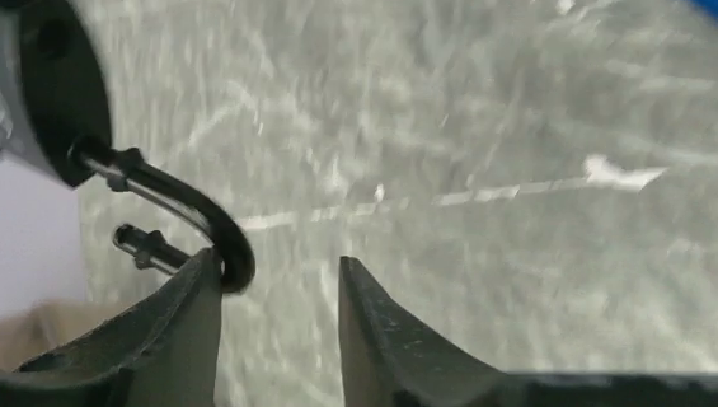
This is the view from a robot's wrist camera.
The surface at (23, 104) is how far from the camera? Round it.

The camera is 13 cm from the surface at (23, 104).

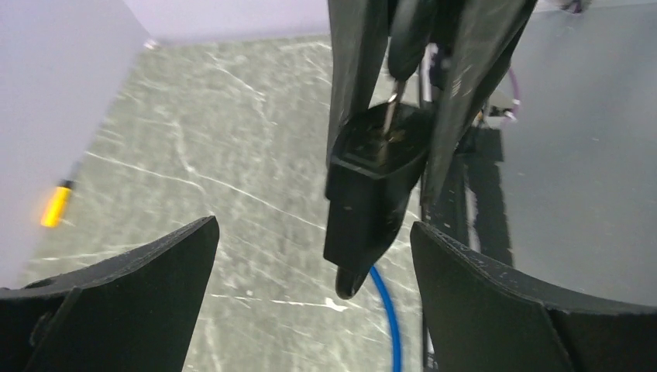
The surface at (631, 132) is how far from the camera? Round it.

The camera is 52 cm from the surface at (631, 132).

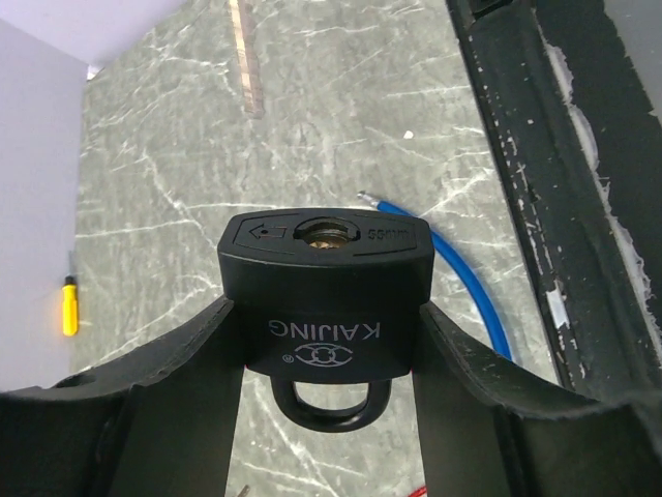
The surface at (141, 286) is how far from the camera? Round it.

The camera is 66 cm from the surface at (141, 286).

